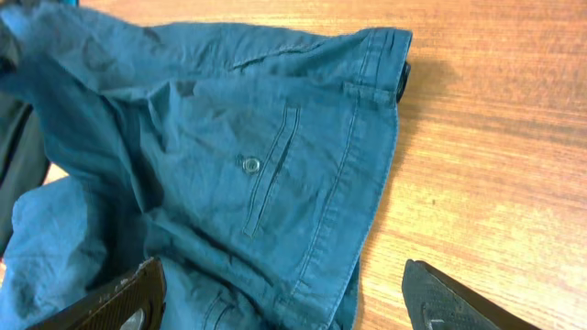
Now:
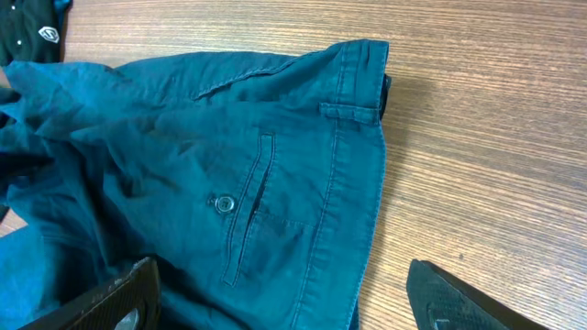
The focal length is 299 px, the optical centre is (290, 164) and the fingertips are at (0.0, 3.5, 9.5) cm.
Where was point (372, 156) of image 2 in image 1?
[386, 134]
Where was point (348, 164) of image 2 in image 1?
[363, 139]
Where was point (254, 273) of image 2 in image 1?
[271, 228]
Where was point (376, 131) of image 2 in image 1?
[392, 112]
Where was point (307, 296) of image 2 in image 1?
[316, 250]
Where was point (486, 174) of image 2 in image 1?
[483, 137]
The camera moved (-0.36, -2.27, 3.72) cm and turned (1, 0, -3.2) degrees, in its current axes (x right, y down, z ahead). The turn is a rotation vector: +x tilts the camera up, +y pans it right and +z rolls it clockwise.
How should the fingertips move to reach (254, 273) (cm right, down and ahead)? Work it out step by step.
In image 1: (271, 228)
Lens distortion: small
With the camera's turn undone = (271, 228) rotated by (-1, 0, 3.2) degrees = (267, 232)
Disparity in y = 232 - 273 = -41 px
Pixels from centre = 232 - 164 = 68 px
Depth = (focal length * move down - pixels from centre * move ahead) / disparity = (299 * (-2.27) - 68 * 3.72) / (-41) = (-678.73 - 252.96) / (-41) = -931.69 / (-41) = 22.7 cm
Right of the camera = (x - centre x) * depth / focal length = (254 - 290) * 22.7 / 299 = -2.7 cm
Down from the camera = (y - centre y) * depth / focal length = (273 - 164) * 22.7 / 299 = 8.3 cm
From the fingertips = (right, down, depth) - fingertips = (-2.7, 8.3, 22.7) - (0.0, 3.5, 9.5) = (-2.7, 4.8, 13.2) cm
Between the fingers? no
